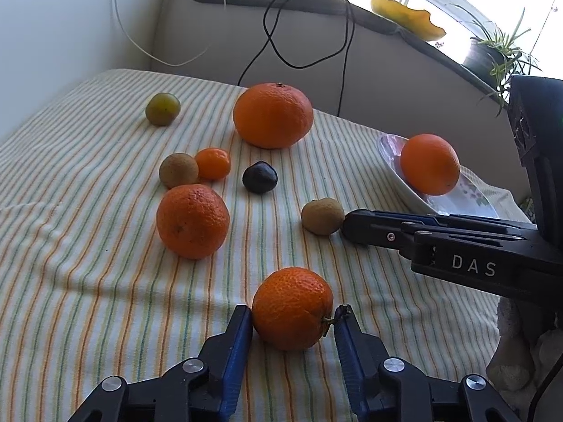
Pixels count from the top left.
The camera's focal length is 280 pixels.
Prompt: In a left-right mirrored copy of this photo, which side shows the potted plant, left or right?
Response: left

Prompt: Someone sees this photo directly on a screen. Which half, left or right, should they look at to find the potted plant?
Response: right

